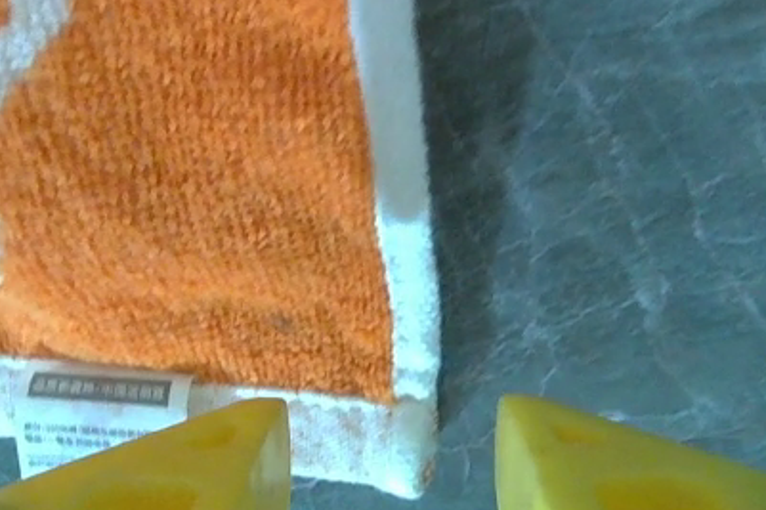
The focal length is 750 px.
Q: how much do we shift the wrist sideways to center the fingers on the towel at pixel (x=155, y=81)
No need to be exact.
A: 3 cm left
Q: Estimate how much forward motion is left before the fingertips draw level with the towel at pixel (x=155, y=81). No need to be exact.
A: about 3 cm
